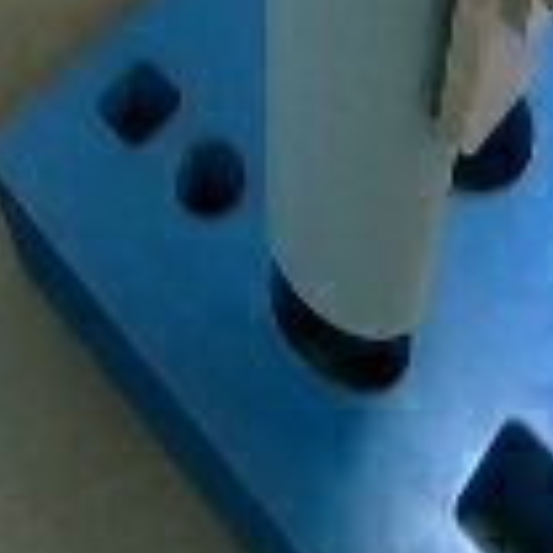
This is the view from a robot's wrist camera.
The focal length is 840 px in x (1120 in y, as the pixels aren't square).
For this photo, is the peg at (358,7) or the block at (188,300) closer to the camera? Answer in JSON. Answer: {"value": "peg"}
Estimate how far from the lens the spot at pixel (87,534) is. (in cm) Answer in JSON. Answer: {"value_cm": 26}
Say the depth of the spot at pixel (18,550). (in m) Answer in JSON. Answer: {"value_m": 0.26}
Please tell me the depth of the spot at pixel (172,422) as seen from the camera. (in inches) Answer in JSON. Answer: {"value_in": 10}
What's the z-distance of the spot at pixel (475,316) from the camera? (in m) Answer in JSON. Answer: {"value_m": 0.24}
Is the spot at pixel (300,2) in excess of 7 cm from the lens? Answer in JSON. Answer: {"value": true}
